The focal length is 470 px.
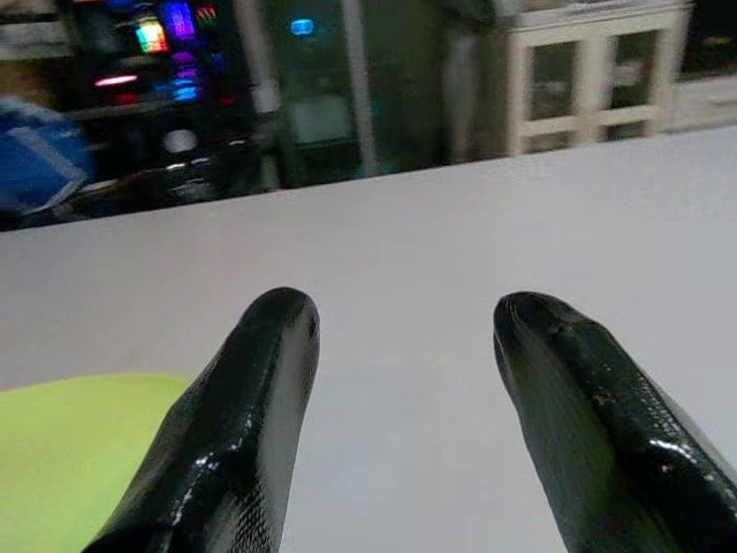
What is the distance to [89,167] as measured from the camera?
0.932 metres

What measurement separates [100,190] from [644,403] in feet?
3.408

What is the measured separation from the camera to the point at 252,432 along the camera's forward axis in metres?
0.061

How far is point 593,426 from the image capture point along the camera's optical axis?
0.211 ft

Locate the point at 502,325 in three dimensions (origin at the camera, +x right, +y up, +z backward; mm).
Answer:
(29, -12, -101)

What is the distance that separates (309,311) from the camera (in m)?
0.099

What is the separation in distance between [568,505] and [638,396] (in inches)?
0.92

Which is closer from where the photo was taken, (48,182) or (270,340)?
(270,340)

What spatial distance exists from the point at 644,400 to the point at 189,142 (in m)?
1.076

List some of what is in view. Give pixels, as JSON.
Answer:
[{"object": "plate", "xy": [80, 425]}]

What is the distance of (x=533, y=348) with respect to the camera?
3.28 inches

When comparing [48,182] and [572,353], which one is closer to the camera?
[572,353]

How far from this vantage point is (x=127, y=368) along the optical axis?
338mm

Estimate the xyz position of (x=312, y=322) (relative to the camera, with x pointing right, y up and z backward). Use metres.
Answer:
(-0.012, -0.011, -0.102)

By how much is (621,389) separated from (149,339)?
0.372 metres

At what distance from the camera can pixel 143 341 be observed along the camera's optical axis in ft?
1.216

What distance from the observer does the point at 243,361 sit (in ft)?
0.235

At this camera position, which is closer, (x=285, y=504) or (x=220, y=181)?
(x=285, y=504)
